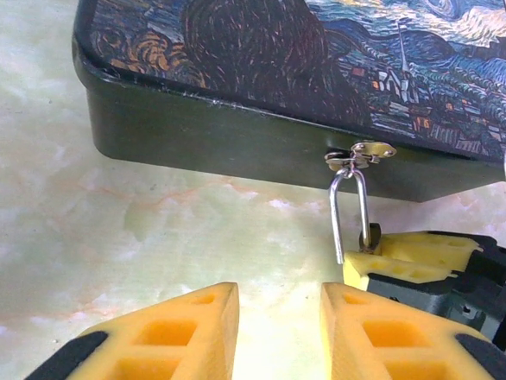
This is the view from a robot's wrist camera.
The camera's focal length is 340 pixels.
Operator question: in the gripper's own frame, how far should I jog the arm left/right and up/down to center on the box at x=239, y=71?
Left by 0.6 inches, up by 1.7 inches.
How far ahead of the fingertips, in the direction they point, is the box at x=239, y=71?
Approximately 2.3 inches.
